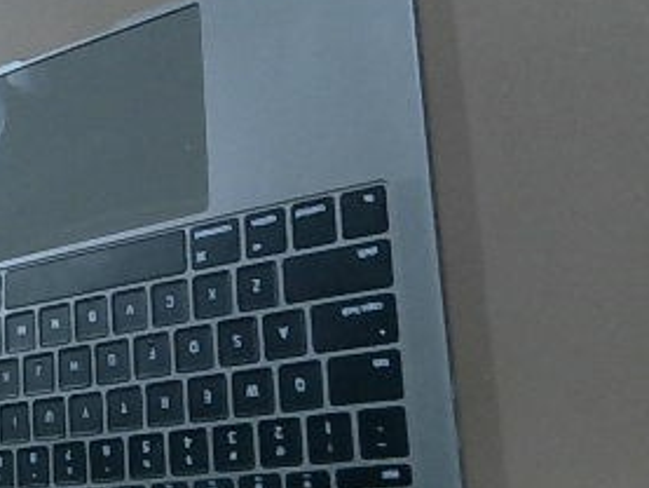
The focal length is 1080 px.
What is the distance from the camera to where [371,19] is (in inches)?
15.25

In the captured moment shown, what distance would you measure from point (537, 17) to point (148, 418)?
0.194m

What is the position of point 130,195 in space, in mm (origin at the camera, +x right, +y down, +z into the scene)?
(-76, -19, 421)

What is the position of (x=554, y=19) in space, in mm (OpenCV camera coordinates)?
(73, -71, 364)

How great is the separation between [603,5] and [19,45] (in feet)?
0.834

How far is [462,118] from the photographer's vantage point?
371 mm

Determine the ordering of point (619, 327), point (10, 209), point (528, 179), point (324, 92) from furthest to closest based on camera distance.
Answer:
1. point (10, 209)
2. point (324, 92)
3. point (528, 179)
4. point (619, 327)

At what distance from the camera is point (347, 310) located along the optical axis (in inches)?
14.43

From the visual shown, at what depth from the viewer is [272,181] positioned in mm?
391

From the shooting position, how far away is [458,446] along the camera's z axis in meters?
0.343

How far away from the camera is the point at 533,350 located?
0.344m

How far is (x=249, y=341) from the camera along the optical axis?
38.2 centimetres

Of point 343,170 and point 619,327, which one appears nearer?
point 619,327

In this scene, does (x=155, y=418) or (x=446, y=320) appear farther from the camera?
(x=155, y=418)

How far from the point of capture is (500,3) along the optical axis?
0.373m

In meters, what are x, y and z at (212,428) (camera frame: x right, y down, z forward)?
(-0.040, 0.066, 0.383)

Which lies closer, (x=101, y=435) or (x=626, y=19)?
(x=626, y=19)

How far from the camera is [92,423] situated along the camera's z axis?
1.336 feet

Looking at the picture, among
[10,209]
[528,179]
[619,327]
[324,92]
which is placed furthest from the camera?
[10,209]

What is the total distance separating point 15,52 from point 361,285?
0.214m

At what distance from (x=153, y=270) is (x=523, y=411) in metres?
0.148

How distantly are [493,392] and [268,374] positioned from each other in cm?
7.7

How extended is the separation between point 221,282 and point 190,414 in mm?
49
